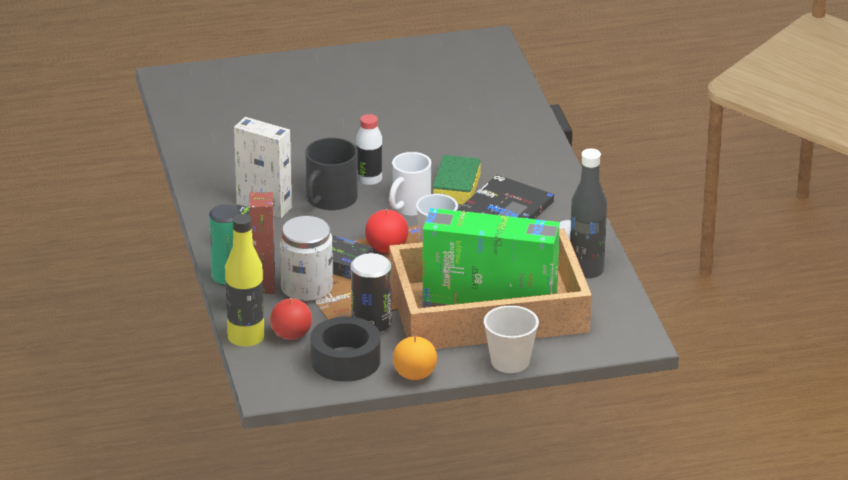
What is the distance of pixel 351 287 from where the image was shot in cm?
507.8

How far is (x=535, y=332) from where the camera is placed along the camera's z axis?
5.00m

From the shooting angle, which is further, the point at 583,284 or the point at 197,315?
the point at 197,315

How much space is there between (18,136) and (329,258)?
203.8cm

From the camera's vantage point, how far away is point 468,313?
5.05m

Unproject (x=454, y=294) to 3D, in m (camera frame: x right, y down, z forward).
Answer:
(0.050, 0.090, 5.129)

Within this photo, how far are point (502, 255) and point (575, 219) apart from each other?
0.616 ft

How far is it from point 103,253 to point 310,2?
115.8 cm

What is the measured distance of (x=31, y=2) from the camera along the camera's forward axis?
7.54m

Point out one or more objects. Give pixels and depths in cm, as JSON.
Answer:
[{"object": "jar", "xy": [306, 258], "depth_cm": 512.9}, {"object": "mug", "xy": [410, 182], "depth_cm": 536.7}]

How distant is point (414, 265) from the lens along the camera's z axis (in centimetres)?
520.5

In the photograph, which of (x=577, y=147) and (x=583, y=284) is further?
(x=577, y=147)

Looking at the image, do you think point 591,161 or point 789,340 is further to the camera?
point 789,340

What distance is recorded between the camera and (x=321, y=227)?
5.15 m

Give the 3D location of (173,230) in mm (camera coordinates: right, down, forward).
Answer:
(-542, -21, 6718)

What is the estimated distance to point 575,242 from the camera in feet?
17.12

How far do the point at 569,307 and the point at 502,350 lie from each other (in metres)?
0.16

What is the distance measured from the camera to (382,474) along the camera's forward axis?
6.02 meters
